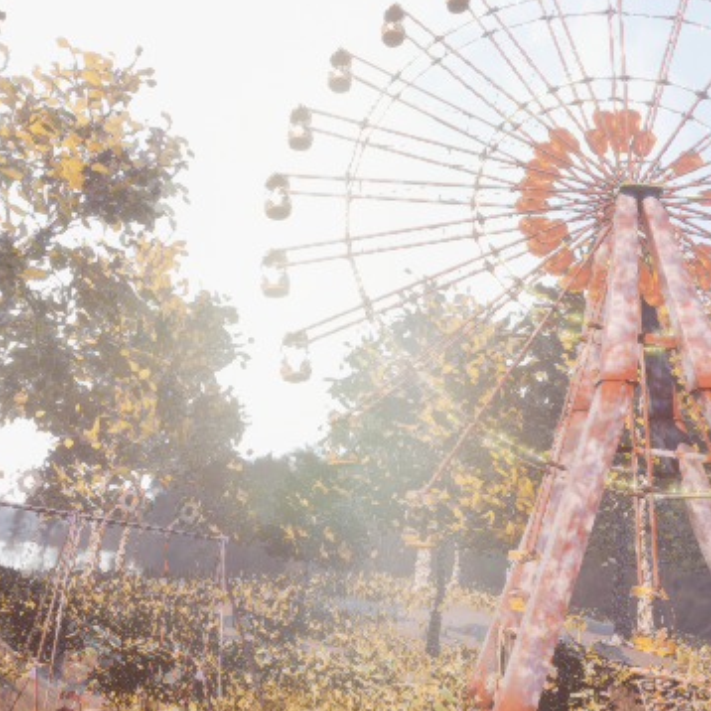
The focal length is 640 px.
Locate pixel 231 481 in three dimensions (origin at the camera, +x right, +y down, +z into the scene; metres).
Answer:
(-11.58, 11.22, 58.73)

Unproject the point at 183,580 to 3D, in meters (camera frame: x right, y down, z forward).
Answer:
(-16.75, 21.26, 62.28)

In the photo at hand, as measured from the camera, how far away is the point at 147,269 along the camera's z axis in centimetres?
6145

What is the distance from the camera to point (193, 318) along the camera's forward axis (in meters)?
57.6

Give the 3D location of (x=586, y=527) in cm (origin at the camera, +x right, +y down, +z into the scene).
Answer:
(971, 713, 2914)

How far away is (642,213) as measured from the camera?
3627 cm

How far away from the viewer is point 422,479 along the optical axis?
130 feet

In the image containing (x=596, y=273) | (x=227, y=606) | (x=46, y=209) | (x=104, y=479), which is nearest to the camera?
(x=46, y=209)

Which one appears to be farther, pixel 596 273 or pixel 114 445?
pixel 114 445

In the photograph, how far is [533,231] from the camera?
3731 cm

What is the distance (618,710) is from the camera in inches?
1138

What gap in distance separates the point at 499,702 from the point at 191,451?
1582 inches

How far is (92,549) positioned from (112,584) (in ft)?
14.2

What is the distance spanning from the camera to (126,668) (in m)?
29.8

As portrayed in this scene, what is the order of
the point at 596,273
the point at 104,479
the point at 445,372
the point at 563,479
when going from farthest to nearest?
the point at 104,479
the point at 445,372
the point at 596,273
the point at 563,479

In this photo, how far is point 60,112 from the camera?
27578 millimetres

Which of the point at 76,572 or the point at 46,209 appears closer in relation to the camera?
the point at 46,209

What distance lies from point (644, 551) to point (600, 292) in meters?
40.3

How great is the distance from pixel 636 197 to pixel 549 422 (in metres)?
30.7

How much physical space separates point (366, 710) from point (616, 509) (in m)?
49.6

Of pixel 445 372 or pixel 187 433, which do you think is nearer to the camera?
pixel 445 372

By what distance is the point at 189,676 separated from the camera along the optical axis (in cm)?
3134

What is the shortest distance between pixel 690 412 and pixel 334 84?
44.1 metres
